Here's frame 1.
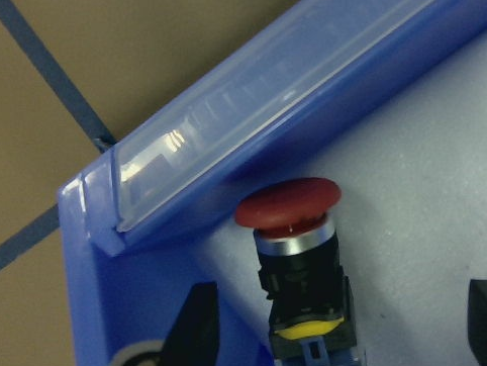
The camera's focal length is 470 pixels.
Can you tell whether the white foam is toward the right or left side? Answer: Right
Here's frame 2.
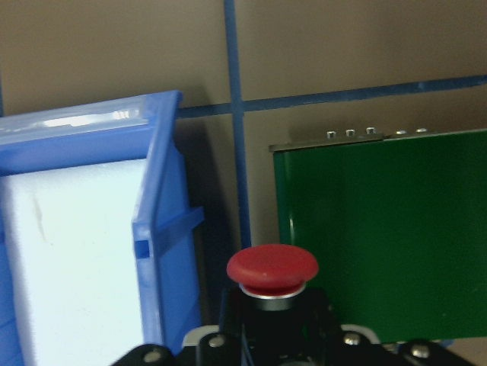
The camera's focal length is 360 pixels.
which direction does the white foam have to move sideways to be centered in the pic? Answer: Right
